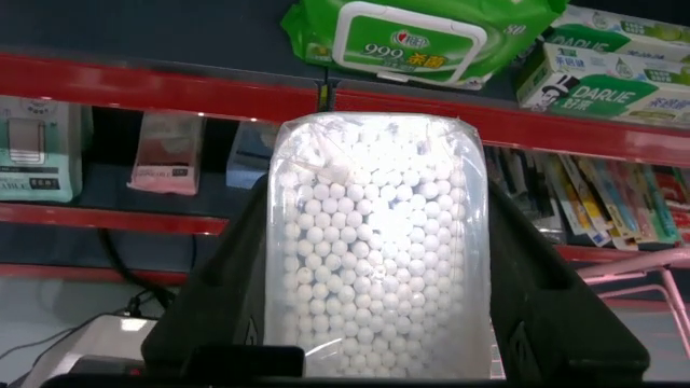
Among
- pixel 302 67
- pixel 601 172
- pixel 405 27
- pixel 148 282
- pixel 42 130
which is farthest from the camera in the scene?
pixel 148 282

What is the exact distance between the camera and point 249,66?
1.063 ft

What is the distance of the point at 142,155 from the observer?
0.67 metres

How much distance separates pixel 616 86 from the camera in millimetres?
319

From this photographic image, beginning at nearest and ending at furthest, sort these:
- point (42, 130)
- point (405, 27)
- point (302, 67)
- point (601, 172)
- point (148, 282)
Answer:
point (405, 27) < point (302, 67) < point (42, 130) < point (601, 172) < point (148, 282)

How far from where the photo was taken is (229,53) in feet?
1.07

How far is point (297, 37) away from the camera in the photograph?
32.6cm

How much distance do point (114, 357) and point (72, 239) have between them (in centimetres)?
40.3

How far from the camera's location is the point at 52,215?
2.164 feet

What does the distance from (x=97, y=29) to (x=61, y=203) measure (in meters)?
0.47

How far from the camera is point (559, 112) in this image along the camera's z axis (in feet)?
1.15

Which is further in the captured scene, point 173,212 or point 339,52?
point 173,212

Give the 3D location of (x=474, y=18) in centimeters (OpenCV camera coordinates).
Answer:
(9.5, -13.0, 25.3)

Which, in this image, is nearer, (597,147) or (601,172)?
(597,147)

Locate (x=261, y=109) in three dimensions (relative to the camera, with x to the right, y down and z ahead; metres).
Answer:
(-0.078, -0.085, 0.336)

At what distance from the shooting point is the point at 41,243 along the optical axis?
41.07 inches

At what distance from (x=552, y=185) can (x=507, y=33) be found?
624 mm

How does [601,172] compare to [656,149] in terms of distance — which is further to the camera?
[601,172]

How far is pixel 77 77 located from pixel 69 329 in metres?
1.08

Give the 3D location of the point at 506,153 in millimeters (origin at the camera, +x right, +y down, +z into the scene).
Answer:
(364, -100, 787)

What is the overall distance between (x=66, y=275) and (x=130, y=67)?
105.7 centimetres

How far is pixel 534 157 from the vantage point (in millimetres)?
801

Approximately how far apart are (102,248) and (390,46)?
1103mm
